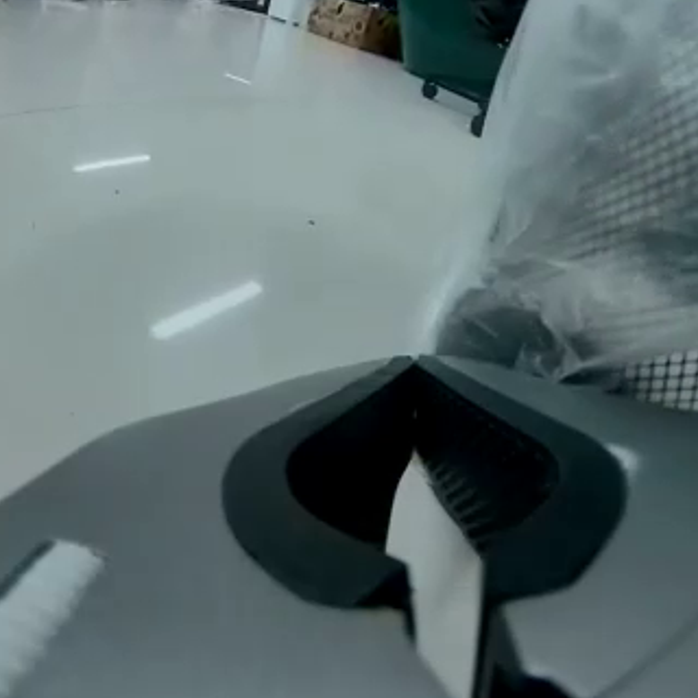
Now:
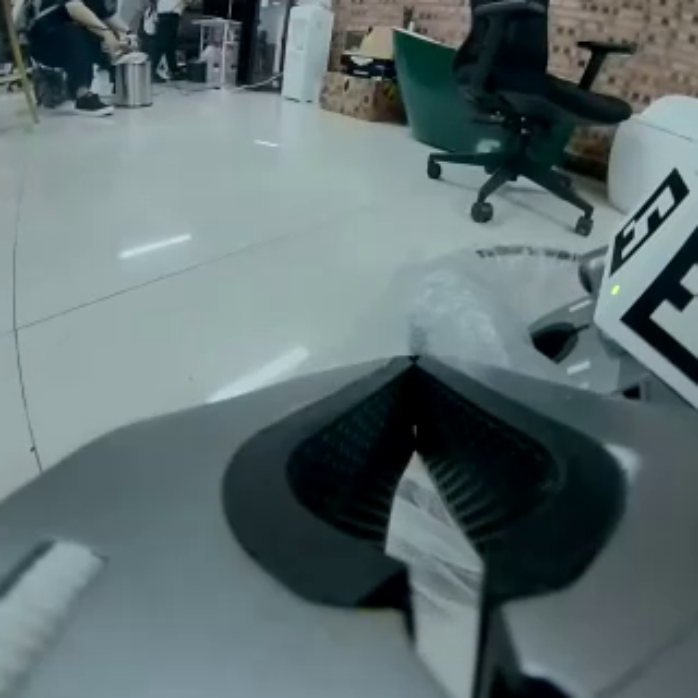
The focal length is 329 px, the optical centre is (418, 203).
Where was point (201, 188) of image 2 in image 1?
[174, 54]
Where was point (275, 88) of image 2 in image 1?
[262, 6]
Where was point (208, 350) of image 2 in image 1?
[151, 170]
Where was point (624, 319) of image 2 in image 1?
moved
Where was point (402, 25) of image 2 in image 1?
out of view
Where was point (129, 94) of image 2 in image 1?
out of view
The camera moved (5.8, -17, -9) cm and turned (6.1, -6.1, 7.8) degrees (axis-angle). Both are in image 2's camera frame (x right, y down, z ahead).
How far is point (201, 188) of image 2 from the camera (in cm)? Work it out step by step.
Match in image 1: (174, 54)
Lens distortion: too large to triangulate
Estimated depth: about 84.5 cm
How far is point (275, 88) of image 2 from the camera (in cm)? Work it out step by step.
Match in image 1: (262, 6)
Lens distortion: too large to triangulate
Estimated depth: about 320.1 cm
